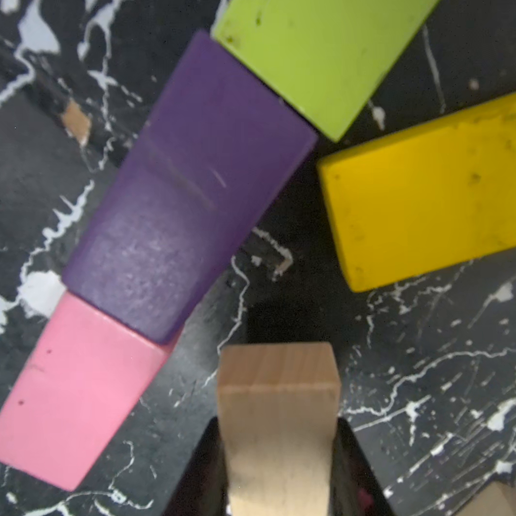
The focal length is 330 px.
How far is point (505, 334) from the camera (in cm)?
10.2
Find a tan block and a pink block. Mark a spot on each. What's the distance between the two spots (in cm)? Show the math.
Tan block: at (277, 401), depth ≈ 7.6 cm
Pink block: at (69, 396), depth ≈ 8.7 cm
Gap in the image plane ≈ 5.6 cm
Depth gap = 8.7 - 7.6 = 1.1 cm
Straight-line distance = √(gap in the image plane² + depth gap²) = √(5.6² + 1.1²) = 5.7 cm
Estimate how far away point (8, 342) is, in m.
0.10
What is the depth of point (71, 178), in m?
0.08
